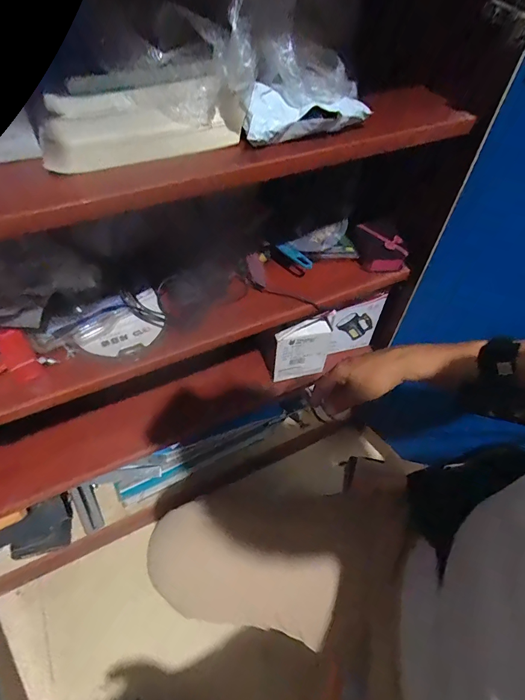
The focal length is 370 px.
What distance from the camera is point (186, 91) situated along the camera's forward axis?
0.35 meters

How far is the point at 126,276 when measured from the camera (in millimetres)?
580

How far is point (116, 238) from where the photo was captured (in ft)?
1.82

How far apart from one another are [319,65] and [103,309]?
1.368 feet

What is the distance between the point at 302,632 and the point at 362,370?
32.7 cm

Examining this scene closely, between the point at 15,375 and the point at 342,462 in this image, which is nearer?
the point at 15,375

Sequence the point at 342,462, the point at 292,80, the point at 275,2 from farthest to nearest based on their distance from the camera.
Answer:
the point at 342,462 > the point at 275,2 > the point at 292,80

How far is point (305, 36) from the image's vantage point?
0.42 metres

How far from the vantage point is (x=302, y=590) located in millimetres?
440

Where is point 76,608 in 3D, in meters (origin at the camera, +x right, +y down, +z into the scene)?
(-0.394, 0.548, 0.783)

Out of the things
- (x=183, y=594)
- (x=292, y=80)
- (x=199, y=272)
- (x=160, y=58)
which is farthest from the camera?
(x=199, y=272)

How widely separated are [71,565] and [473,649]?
85.3cm

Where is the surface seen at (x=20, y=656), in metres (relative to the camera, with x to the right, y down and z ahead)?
(-0.484, 0.611, 0.738)

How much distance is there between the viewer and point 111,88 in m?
0.33

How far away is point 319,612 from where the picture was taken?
1.435 feet

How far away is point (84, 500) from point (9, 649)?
30.6 centimetres

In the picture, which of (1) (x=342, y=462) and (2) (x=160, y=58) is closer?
(2) (x=160, y=58)

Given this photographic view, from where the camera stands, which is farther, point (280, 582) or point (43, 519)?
point (43, 519)

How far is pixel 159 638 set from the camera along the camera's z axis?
0.78m

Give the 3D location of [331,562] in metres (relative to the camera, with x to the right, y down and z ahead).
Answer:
(0.082, 0.251, 0.437)

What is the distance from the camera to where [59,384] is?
49.0 centimetres

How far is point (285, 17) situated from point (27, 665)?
115.2cm

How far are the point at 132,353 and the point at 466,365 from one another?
1.372ft
